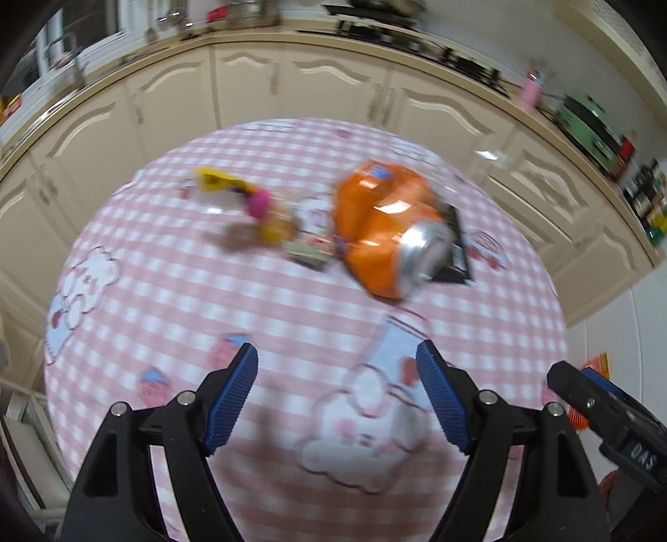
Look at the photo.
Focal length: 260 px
Of the two, the surface at <502, 381> and the surface at <448, 474>, the farther is the surface at <502, 381>.
The Euclidean distance from the surface at <232, 438> to the surface at <377, 380> measures 10.3 cm.
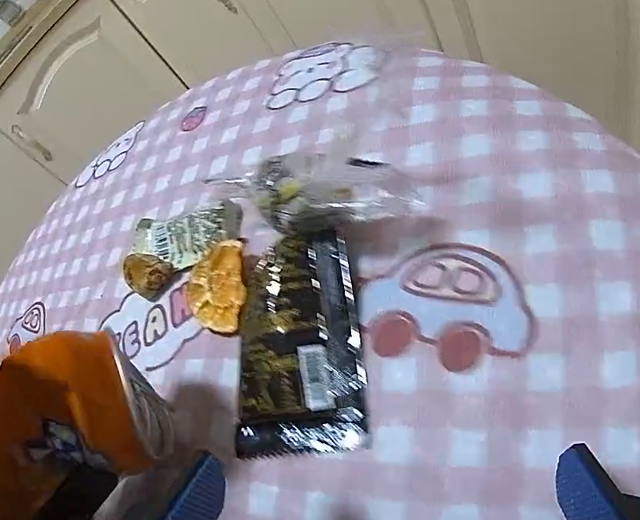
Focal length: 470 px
Of the two, the surface at <497, 415> and the surface at <376, 53>, the farther is the surface at <376, 53>.
The Euclidean distance from the surface at <451, 208> to the surface at <497, 415> measures 8.2 cm.
